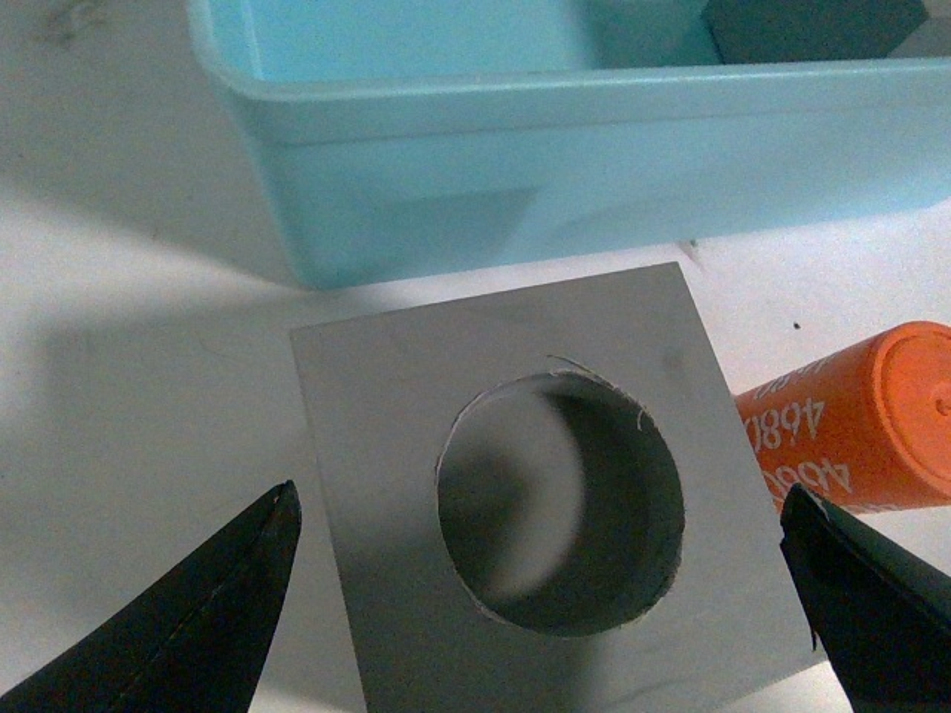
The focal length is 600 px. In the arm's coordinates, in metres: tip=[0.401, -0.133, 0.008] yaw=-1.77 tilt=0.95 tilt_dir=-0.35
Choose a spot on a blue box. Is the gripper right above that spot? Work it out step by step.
Blue box: at (446, 165)
Where the gripper would land: (495, 510)
Error right in the picture ≈ -0.014 m
Error up in the picture ≈ 0.076 m
Picture right, in the arm's axes = (cos(yaw), sin(yaw)) = (cos(-1.77), sin(-1.77)) = (-0.198, -0.980)
Picture up, in the arm's axes = (-sin(yaw), cos(yaw)) = (0.980, -0.198)
Move = error right * picture right + error up * picture up = -0.014 * (-0.198, -0.980) + 0.076 * (0.980, -0.198) = (0.077, -0.001) m
New position = tip + move = (0.401, -0.133) + (0.077, -0.001) = (0.478, -0.134) m
Length of the move = sqrt(0.077^2 + (-0.001)^2) = 0.077 m
Lined up (within 0.02 m)? 0.077 >= 0.02, so no
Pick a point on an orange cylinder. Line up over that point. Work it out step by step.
Orange cylinder: at (853, 424)
Where the gripper would land: (495, 510)
Error right in the picture ≈ 0.091 m
Error up in the picture ≈ 0.024 m
Picture right, in the arm's axes = (cos(yaw), sin(yaw)) = (cos(-1.77), sin(-1.77)) = (-0.198, -0.980)
Picture up, in the arm's axes = (-sin(yaw), cos(yaw)) = (0.980, -0.198)
Move = error right * picture right + error up * picture up = 0.091 * (-0.198, -0.980) + 0.024 * (0.980, -0.198) = (0.006, -0.094) m
New position = tip + move = (0.401, -0.133) + (0.006, -0.094) = (0.407, -0.227) m
Length of the move = sqrt(0.006^2 + (-0.094)^2) = 0.094 m
Lined up before the move (within 0.02 m)? 0.094 >= 0.02, so no
